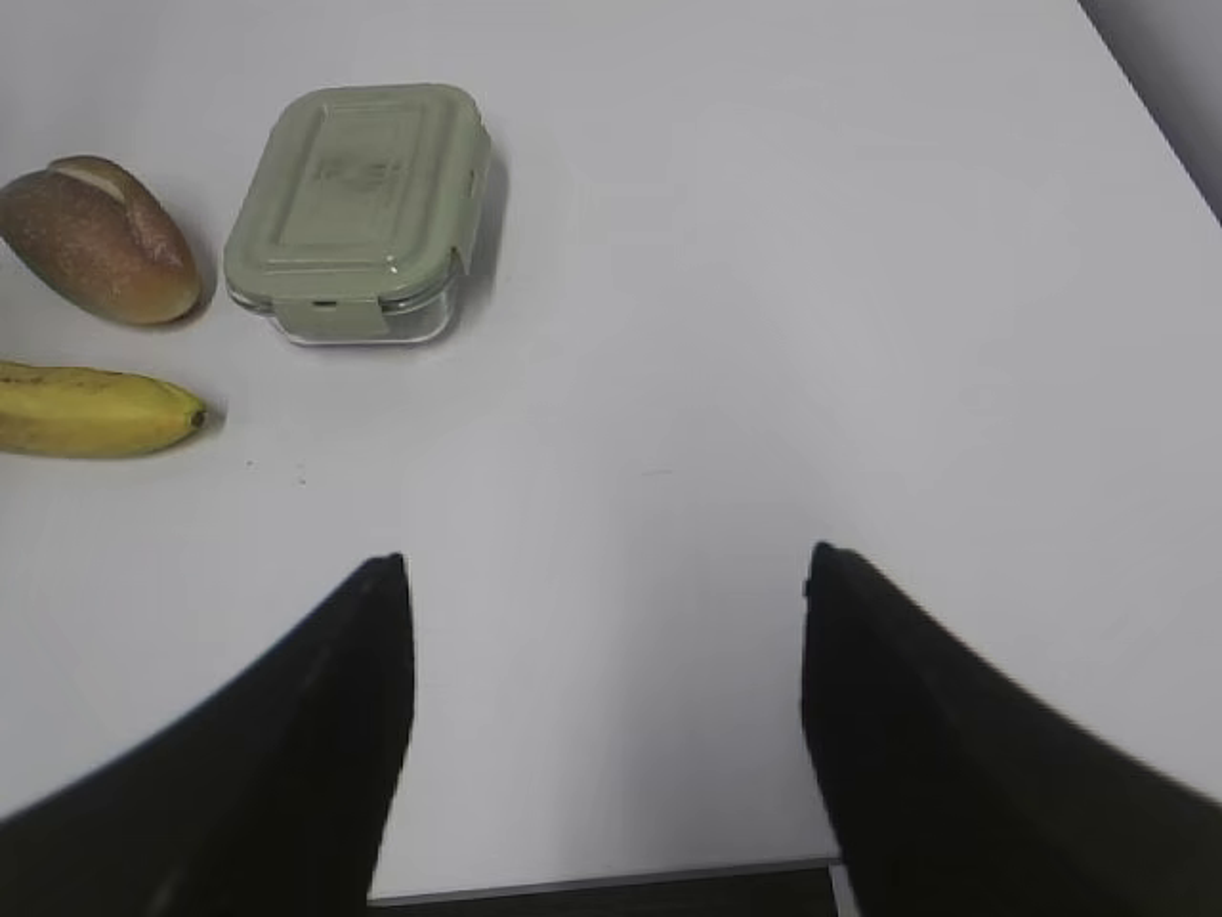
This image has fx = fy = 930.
51 millimeters of clearance, enough for the lunch box located at 354,182? True or false?
false
